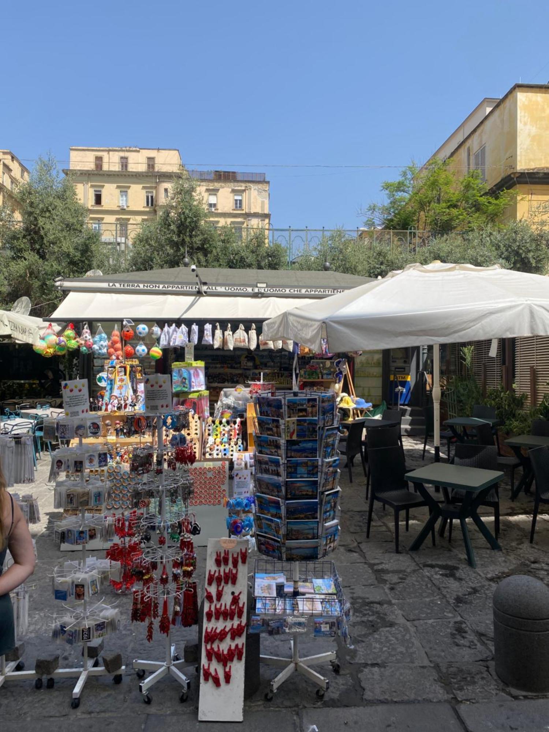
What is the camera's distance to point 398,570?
15.3ft

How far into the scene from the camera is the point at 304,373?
36.4ft

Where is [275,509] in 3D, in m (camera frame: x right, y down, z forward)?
(0.01, 0.84, 3.12)

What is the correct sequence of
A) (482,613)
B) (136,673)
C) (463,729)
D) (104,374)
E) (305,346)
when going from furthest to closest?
(104,374) → (305,346) → (482,613) → (136,673) → (463,729)

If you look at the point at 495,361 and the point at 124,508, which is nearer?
the point at 124,508

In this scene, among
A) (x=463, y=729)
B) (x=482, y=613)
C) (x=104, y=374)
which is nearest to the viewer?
(x=463, y=729)

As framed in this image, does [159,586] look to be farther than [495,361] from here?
No

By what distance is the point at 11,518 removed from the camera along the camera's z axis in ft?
7.33

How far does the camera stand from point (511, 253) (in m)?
19.3

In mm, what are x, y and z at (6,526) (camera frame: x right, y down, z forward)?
(-1110, 665, 2203)

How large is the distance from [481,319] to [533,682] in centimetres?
264

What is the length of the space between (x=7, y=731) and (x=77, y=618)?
640 mm

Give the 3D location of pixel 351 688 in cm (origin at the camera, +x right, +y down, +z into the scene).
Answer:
(43, 182, 300)

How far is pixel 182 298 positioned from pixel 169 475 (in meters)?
7.54

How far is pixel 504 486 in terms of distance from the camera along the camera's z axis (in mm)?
7594

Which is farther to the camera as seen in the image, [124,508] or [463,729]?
[124,508]

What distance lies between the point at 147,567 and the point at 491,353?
7.37 metres

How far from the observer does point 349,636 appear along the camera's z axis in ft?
11.1

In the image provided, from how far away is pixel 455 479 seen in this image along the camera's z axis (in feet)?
15.9

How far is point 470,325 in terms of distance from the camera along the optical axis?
14.6ft

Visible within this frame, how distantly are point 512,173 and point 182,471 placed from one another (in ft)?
75.0

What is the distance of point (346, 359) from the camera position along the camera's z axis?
38.5 feet

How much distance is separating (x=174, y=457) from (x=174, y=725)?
1.46 metres
